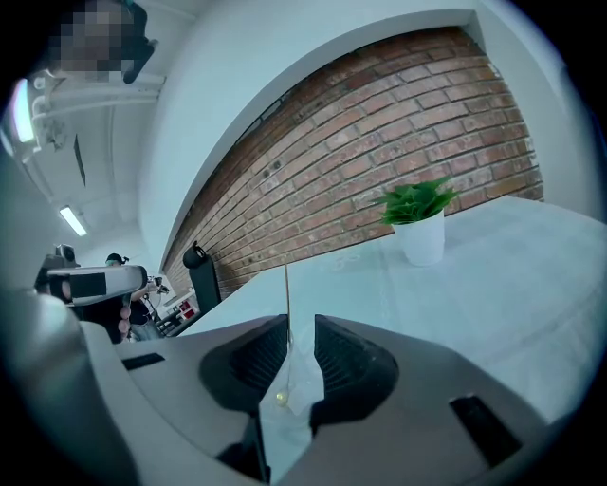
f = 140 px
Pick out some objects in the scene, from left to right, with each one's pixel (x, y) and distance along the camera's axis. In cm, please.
1. black office chair: [202, 273]; 94.2 cm
2. green potted plant: [415, 212]; 19.3 cm

